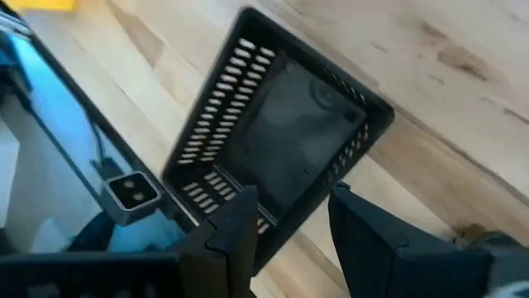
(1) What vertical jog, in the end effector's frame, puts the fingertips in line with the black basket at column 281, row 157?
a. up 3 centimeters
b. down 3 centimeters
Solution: b. down 3 centimeters
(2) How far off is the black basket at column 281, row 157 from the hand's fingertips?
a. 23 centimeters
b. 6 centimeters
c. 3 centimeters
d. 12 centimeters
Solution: d. 12 centimeters
